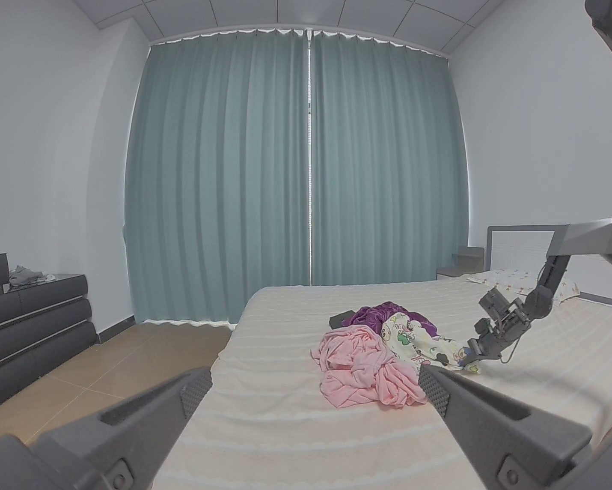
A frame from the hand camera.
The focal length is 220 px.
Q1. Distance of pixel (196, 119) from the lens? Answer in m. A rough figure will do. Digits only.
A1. 1.73

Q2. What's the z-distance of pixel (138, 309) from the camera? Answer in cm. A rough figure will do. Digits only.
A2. 174

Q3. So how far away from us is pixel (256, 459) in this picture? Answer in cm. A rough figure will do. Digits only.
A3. 25

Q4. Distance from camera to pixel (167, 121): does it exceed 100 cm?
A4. yes

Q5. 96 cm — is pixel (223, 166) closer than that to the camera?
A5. no

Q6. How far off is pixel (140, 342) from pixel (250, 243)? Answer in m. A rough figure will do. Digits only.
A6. 1.23

